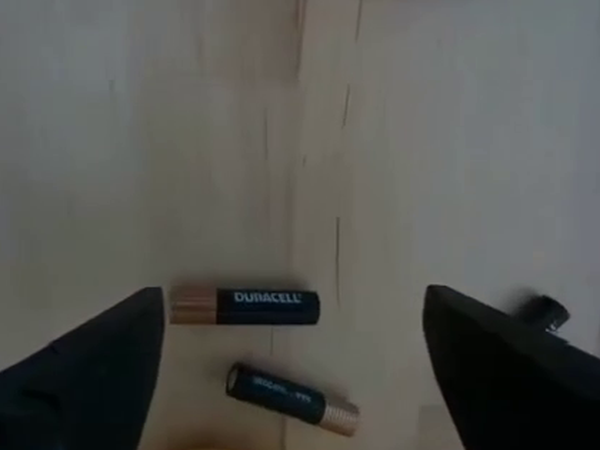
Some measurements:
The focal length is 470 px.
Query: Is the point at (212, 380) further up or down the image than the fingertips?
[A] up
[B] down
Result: B
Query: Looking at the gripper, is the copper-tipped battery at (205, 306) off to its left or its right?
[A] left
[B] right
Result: A
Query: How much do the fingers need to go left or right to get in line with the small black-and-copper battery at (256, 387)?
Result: left 6 millimeters
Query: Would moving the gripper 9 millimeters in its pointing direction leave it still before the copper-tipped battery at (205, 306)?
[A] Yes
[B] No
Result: A
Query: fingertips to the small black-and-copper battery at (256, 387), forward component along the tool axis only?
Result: 17 millimeters
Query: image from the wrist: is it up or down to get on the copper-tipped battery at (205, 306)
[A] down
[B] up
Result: A
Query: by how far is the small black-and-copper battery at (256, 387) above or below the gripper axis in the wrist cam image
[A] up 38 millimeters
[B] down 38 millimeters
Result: B
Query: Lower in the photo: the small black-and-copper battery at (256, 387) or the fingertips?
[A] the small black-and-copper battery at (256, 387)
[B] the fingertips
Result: A
